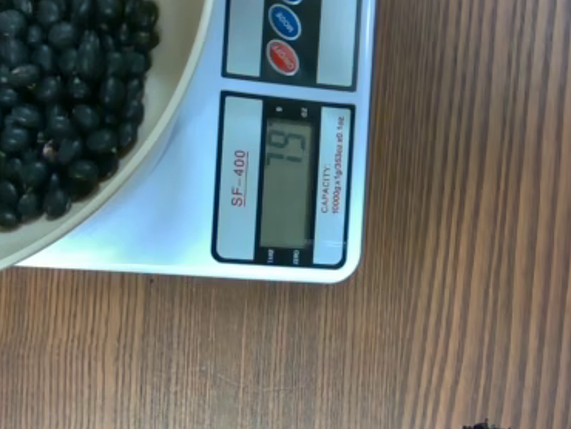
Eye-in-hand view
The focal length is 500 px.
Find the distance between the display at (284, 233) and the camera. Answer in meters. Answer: 0.203 m.
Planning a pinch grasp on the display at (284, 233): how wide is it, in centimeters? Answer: 2.0 cm.
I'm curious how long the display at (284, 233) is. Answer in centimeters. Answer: 5.2 cm.
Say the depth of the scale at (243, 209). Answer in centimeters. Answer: 20.0 cm.
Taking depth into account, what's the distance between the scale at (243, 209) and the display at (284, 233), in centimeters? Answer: 2.0 cm.
